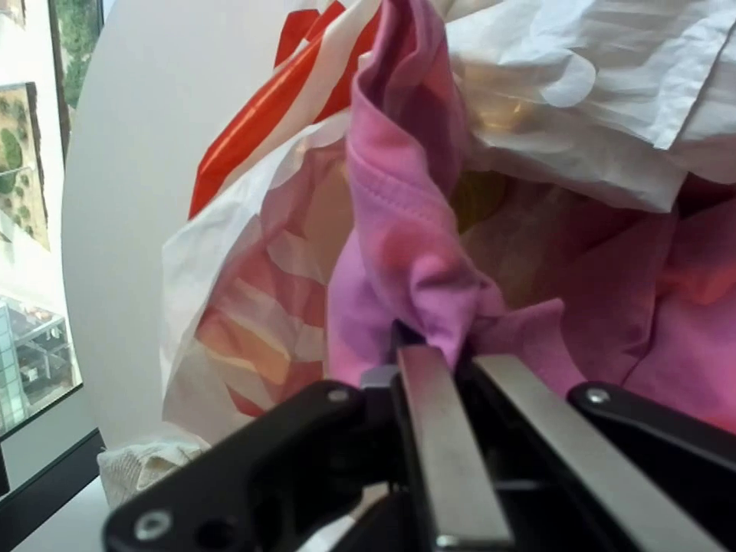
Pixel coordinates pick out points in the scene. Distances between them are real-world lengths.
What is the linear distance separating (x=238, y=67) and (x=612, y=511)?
36.6 centimetres

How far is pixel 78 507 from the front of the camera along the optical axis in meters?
1.327

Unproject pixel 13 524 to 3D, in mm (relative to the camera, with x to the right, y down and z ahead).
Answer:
(-831, 584, 1260)

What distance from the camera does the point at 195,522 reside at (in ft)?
0.261

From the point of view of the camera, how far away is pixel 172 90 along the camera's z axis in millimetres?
409

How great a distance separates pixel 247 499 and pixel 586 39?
184 millimetres

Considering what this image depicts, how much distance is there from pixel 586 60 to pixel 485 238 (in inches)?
5.75

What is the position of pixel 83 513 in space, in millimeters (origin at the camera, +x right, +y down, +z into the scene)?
(-687, 575, 1312)

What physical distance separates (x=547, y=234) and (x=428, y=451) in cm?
24.7

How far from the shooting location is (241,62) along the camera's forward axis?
1.232 feet

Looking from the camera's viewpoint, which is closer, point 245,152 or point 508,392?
point 508,392

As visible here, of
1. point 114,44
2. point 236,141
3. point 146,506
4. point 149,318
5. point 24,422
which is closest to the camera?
point 146,506

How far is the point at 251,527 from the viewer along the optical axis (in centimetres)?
8.2

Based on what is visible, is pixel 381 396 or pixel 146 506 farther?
pixel 381 396

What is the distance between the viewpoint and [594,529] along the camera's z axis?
0.084 meters

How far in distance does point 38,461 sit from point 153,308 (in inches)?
48.37

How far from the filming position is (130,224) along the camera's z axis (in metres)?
0.482

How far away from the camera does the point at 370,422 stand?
119mm

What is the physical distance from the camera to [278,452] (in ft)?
0.320

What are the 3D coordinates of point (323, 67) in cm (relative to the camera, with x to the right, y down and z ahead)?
(-1.9, -8.8, 23.8)

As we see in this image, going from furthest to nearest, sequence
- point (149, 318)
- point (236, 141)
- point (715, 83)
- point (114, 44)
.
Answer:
1. point (149, 318)
2. point (114, 44)
3. point (236, 141)
4. point (715, 83)

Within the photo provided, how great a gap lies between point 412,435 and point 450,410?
1.1 centimetres

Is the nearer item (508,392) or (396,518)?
(396,518)
